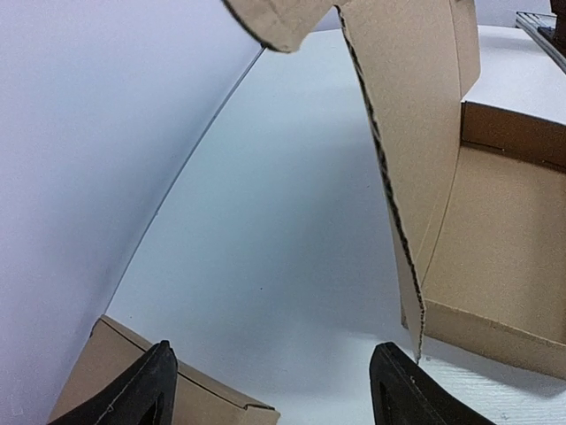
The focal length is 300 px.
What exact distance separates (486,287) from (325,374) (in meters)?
0.164

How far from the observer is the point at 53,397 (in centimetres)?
25.9

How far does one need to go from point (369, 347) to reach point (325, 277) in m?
0.082

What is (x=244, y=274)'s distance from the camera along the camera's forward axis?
31.6 centimetres

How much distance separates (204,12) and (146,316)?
595mm

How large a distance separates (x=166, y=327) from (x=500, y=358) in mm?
328

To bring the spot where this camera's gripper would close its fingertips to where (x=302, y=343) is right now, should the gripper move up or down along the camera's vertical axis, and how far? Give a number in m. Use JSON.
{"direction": "down", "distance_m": 0.069}

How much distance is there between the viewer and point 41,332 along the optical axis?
0.264 m

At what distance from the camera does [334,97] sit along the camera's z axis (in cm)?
48.2

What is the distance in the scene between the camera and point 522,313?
192 mm

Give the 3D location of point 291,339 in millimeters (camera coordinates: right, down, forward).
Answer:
(15, 120, 256)

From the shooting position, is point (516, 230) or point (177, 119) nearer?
point (516, 230)

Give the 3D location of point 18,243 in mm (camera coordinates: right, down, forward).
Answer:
(-286, 40, 249)

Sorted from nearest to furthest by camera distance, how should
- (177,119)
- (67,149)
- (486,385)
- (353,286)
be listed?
(486,385) < (353,286) < (67,149) < (177,119)

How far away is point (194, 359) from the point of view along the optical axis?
0.880 feet

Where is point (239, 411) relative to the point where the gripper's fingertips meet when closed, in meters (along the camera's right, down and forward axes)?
(-0.024, 0.085, 0.078)

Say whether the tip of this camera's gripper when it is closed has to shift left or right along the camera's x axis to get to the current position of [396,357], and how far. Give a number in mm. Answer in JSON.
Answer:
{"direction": "right", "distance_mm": 38}

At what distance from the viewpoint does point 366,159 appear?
36.8 cm

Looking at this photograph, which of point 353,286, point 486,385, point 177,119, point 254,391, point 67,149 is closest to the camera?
point 486,385

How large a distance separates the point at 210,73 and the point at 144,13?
0.205m

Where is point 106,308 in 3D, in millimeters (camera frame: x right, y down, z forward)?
(-234, 140, 358)

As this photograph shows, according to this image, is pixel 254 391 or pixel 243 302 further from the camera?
pixel 243 302

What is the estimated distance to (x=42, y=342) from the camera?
264 millimetres

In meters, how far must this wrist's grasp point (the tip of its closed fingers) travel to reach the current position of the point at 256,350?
0.184

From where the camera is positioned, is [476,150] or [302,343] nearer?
[302,343]

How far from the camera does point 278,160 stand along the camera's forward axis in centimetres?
41.9

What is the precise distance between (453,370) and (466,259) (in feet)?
0.343
